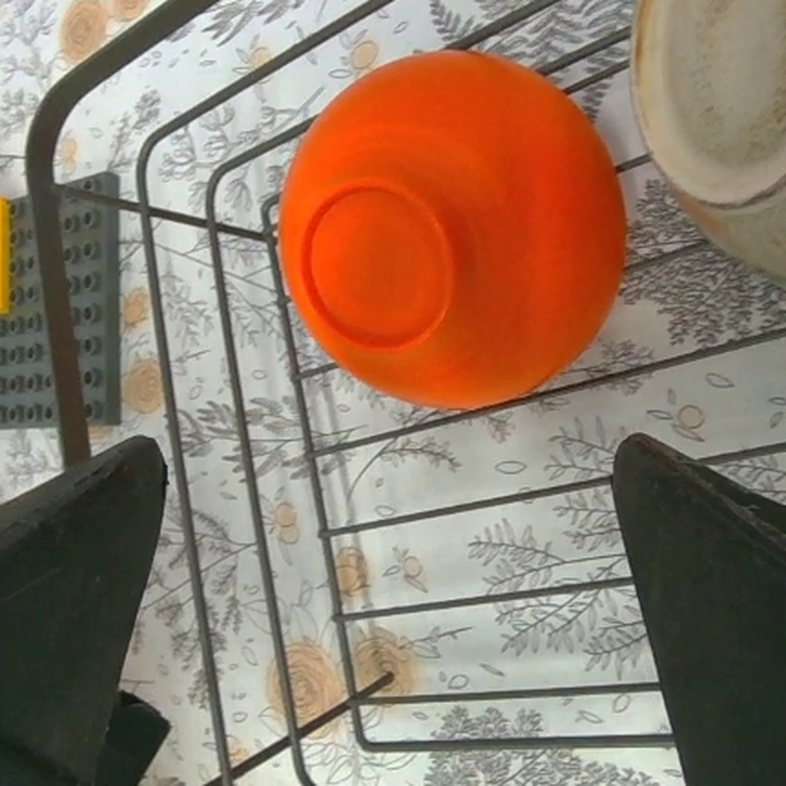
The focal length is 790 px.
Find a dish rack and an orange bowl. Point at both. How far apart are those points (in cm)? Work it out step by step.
Dish rack: at (329, 449), depth ≈ 32.2 cm
Orange bowl: at (451, 212), depth ≈ 20.0 cm
Offset in the image plane ≈ 8.5 cm
Depth offset = 32.2 − 20.0 = 12.2 cm
Straight-line distance = √(offset in the image plane² + depth offset²) = √(8.5² + 12.2²) = 14.9 cm
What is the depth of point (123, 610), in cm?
12.6
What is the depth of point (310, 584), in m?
0.325
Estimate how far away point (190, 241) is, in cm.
37.2
